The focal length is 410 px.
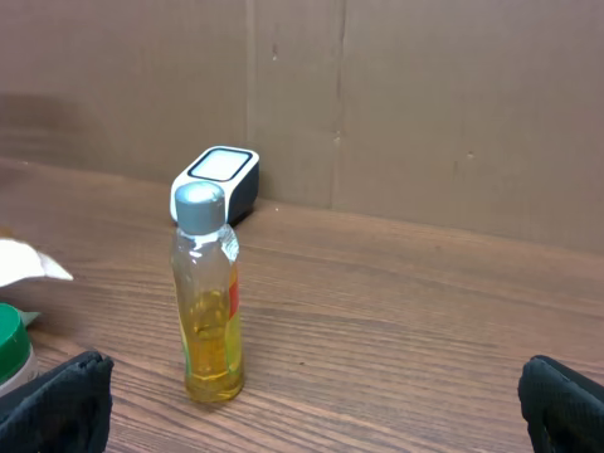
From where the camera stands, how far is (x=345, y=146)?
24.04 inches

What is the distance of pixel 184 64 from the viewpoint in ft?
2.13

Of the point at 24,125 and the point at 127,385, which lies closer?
the point at 127,385

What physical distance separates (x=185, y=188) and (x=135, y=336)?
0.19 meters

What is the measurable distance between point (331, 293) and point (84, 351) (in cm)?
23.7

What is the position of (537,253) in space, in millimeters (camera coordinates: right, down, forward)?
(325, 37, 541)

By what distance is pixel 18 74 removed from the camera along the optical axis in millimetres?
767

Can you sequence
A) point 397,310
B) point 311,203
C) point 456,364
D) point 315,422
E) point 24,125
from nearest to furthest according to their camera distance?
point 315,422 → point 456,364 → point 397,310 → point 311,203 → point 24,125

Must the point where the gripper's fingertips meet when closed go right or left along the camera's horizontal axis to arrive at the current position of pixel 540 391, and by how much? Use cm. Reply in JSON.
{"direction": "right", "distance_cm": 4.6}

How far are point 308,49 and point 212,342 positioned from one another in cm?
44.4

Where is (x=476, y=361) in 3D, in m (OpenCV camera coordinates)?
(0.157, 0.121, 0.356)

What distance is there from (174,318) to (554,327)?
1.247ft

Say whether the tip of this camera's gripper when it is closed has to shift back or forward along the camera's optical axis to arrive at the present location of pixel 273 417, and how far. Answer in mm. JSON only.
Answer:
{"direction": "forward", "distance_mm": 208}

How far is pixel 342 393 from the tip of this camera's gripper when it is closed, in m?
0.25

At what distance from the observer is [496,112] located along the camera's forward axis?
0.53m

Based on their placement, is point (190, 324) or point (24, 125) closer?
point (190, 324)

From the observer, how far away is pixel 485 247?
556 millimetres

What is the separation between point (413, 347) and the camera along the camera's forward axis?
371 mm

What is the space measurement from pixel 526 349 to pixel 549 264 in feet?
0.65

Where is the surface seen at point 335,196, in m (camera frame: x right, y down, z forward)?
(0.054, -0.047, 0.647)

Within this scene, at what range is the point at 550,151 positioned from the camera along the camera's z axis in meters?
0.52

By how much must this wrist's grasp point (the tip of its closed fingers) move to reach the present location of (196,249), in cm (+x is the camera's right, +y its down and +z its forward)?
(-7.2, -2.0, 17.0)

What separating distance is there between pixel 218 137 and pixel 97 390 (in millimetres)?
618

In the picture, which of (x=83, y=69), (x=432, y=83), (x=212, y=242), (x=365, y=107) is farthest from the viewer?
(x=83, y=69)

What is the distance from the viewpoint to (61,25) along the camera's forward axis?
69.8 cm

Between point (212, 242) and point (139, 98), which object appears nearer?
point (212, 242)

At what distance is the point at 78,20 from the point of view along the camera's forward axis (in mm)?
683
